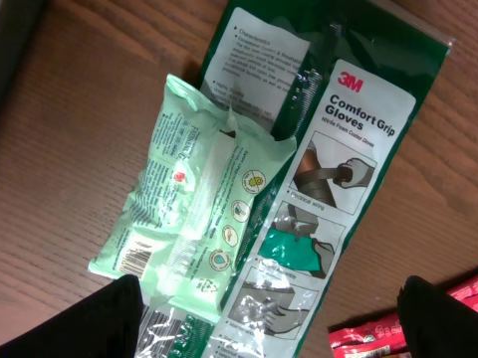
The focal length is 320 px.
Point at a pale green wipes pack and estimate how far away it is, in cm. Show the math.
Pixel: (216, 160)
Opposite edges: (148, 295), (232, 111)
Apparent size = sqrt((232 - 148)**2 + (295 - 111)**2) = 202 px
True size ~ 12.0 cm
Distance from the camera = focal length * true size / apparent size = 320 * 12.0 / 202 = 19.0 cm
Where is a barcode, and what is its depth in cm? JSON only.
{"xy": [138, 252], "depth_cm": 18.6}
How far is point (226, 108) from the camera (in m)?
0.20
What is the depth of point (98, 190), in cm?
20.9
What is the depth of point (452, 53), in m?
0.22
